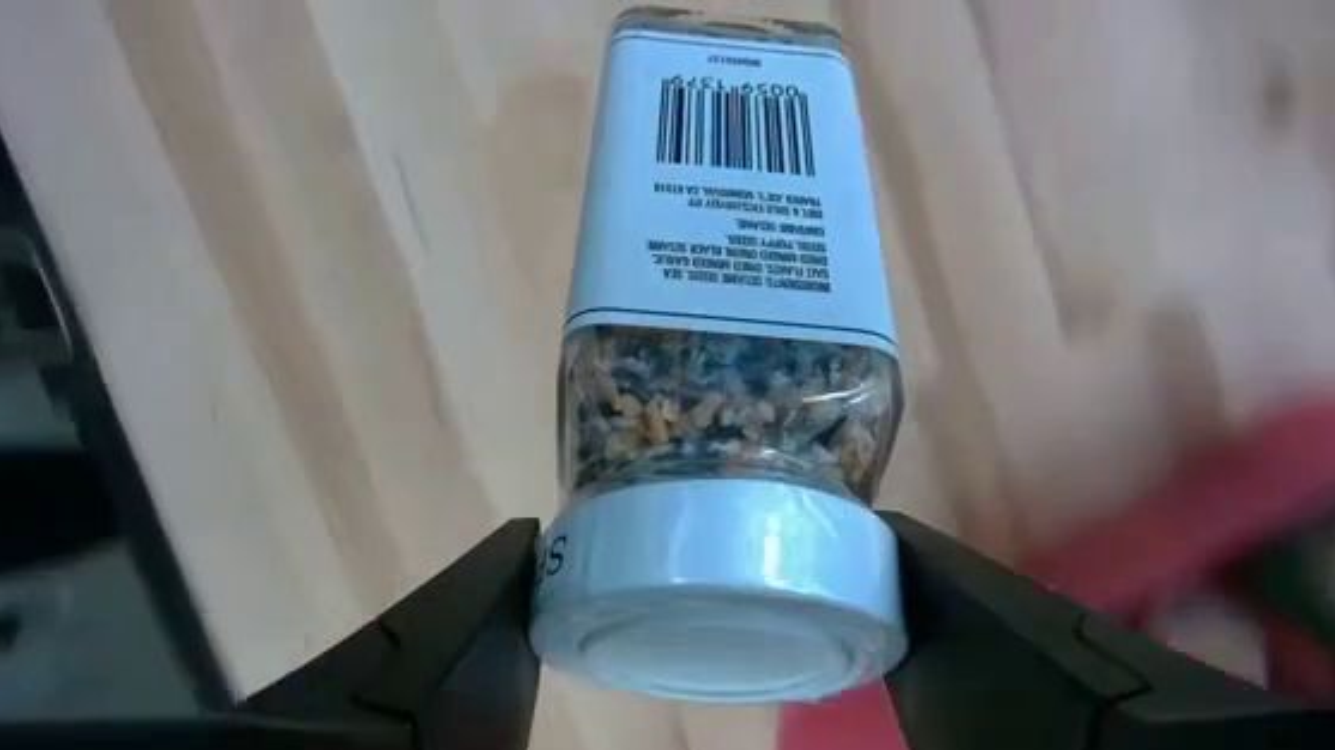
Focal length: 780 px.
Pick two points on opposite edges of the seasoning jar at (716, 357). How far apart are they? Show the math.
Physical span ≈ 4.0 cm
Edge pixels: (563, 342), (900, 377)
Span in pixels = √((900 - 563)² + (377 - 342)²) = 339 px
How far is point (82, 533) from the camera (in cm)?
33.0
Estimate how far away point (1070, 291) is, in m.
0.272
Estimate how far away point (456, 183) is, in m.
0.295
